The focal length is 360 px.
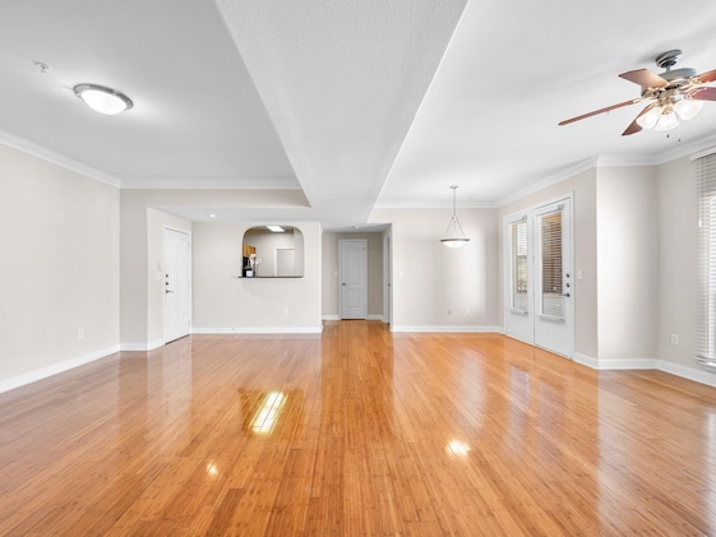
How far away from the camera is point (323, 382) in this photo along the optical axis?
12.9ft

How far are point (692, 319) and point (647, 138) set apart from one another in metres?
2.06

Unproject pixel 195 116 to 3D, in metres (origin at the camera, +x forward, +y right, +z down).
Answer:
(3.20, -1.48, -1.38)

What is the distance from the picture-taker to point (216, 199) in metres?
5.55

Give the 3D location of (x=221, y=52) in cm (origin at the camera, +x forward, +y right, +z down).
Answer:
(226, -87, -138)

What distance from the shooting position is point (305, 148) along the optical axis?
3.07 metres

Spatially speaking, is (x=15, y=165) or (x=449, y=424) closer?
(x=449, y=424)

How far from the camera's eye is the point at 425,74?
1.96 metres

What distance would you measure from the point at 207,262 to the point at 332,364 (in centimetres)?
382

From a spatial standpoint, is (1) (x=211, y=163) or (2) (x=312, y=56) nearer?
(2) (x=312, y=56)

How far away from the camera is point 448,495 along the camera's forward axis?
6.27ft

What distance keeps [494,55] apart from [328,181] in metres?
2.19

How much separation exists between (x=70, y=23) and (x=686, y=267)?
595 centimetres

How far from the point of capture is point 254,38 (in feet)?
5.32

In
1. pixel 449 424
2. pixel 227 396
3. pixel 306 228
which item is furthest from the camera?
pixel 306 228

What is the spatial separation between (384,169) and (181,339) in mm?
5006

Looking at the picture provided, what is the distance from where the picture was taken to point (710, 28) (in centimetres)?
216

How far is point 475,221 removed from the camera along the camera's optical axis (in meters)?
7.35

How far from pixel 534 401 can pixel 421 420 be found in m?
1.20

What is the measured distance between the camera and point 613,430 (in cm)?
275

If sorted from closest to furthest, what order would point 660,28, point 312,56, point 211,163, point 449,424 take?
1. point 312,56
2. point 660,28
3. point 449,424
4. point 211,163

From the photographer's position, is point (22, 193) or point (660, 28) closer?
point (660, 28)

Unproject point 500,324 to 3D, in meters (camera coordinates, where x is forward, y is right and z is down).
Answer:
(7.25, 2.83, 1.12)
